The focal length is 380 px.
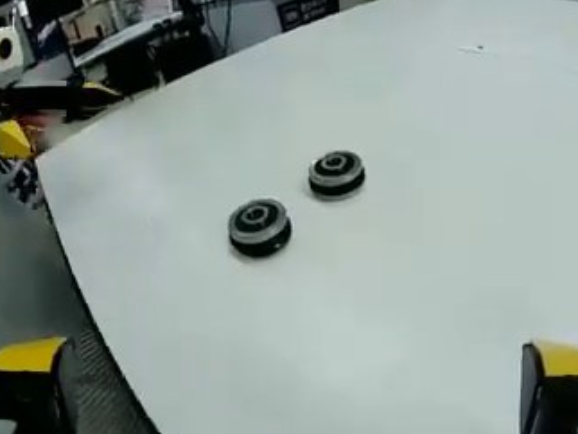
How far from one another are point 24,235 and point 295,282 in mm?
279

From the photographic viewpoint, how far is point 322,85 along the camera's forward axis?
0.478 metres

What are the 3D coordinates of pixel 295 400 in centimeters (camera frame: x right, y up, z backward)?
(0.3, -8.9, -16.8)

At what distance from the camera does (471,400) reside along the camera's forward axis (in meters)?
0.144

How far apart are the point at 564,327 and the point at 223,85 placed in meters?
0.566

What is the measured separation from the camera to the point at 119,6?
384.3 centimetres

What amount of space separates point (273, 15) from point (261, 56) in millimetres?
1639

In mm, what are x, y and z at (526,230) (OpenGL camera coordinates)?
(150, -13, -208)

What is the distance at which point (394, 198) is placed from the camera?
0.267 metres

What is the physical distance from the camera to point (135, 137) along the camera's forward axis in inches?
19.44

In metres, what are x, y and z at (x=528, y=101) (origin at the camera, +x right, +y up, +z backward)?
(0.252, 0.113, -0.328)

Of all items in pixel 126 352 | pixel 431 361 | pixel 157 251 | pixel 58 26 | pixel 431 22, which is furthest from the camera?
pixel 58 26

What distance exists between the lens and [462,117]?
333 millimetres

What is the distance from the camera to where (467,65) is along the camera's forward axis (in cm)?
43.0

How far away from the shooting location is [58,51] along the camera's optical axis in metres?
3.171

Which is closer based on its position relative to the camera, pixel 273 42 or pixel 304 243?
pixel 304 243

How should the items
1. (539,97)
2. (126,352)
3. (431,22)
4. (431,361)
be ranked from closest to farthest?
(431,361) → (126,352) → (539,97) → (431,22)

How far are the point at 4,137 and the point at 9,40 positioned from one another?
0.124 meters

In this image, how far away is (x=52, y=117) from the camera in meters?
0.350

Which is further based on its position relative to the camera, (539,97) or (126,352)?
(539,97)

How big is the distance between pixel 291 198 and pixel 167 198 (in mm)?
122

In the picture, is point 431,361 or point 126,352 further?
point 126,352

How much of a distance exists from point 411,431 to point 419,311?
0.222 ft
